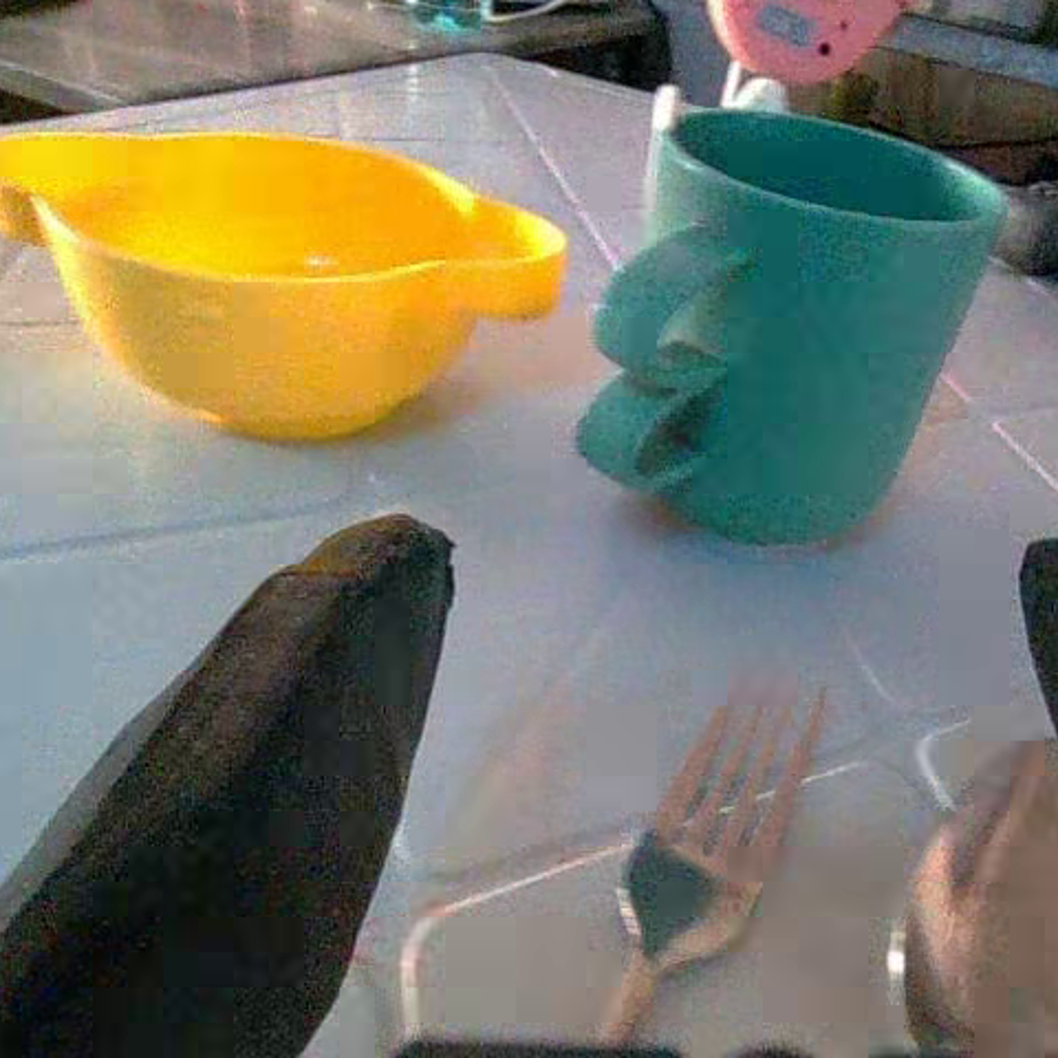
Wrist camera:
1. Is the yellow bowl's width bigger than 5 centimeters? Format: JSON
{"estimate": true}
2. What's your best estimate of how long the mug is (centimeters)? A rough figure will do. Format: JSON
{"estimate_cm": 11}
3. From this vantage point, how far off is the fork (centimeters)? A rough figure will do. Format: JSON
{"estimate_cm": 15}
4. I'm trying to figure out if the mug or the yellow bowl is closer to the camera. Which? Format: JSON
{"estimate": "mug"}
